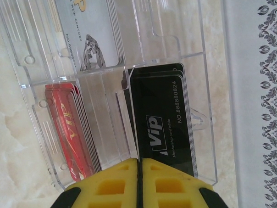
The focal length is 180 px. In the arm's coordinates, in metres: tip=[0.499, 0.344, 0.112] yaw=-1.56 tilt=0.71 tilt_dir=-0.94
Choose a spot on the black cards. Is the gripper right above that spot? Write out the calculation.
Black cards: pixel (162, 116)
Where the gripper would land: (81, 131)
Gap right in the image: about 0.027 m
Gap up in the image: about 0.023 m
Image right, in the arm's axes = (cos(yaw), sin(yaw)) = (cos(-1.56), sin(-1.56)) = (0.011, -1.000)
Image up, in the arm's axes = (-sin(yaw), cos(yaw)) = (1.000, 0.011)
Move = gap right * image right + gap up * image up = 0.027 * (0.011, -1.000) + 0.023 * (1.000, 0.011) = (0.023, -0.027) m
Goal = tip + move = (0.499, 0.344) + (0.023, -0.027) = (0.522, 0.317) m
Length of the move = sqrt(0.023^2 + (-0.027)^2) = 0.035 m
Lined up (within 0.02 m)? 0.035 >= 0.02, so no
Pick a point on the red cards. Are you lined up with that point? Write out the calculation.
Red cards: pixel (68, 125)
Where the gripper would land: (81, 131)
Gap right in the image: about -0.020 m
Gap up in the image: about 0.014 m
Image right, in the arm's axes = (cos(yaw), sin(yaw)) = (cos(-1.56), sin(-1.56)) = (0.011, -1.000)
Image up, in the arm's axes = (-sin(yaw), cos(yaw)) = (1.000, 0.011)
Move = gap right * image right + gap up * image up = -0.020 * (0.011, -1.000) + 0.014 * (1.000, 0.011) = (0.014, 0.020) m
Goal = tip + move = (0.499, 0.344) + (0.014, 0.020) = (0.513, 0.364) m
Length of the move = sqrt(0.014^2 + 0.020^2) = 0.024 m
Lined up (within 0.02 m)? 0.024 >= 0.02, so no
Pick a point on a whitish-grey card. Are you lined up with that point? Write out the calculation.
Whitish-grey card: pixel (84, 29)
Where the gripper would land: (81, 131)
Gap right in the image: about -0.014 m
Gap up in the image: about 0.079 m
Image right, in the arm's axes = (cos(yaw), sin(yaw)) = (cos(-1.56), sin(-1.56)) = (0.011, -1.000)
Image up, in the arm's axes = (-sin(yaw), cos(yaw)) = (1.000, 0.011)
Move = gap right * image right + gap up * image up = -0.014 * (0.011, -1.000) + 0.079 * (1.000, 0.011) = (0.079, 0.015) m
Goal = tip + move = (0.499, 0.344) + (0.079, 0.015) = (0.578, 0.359) m
Length of the move = sqrt(0.079^2 + 0.015^2) = 0.080 m
Lined up (within 0.02 m)? 0.080 >= 0.02, so no
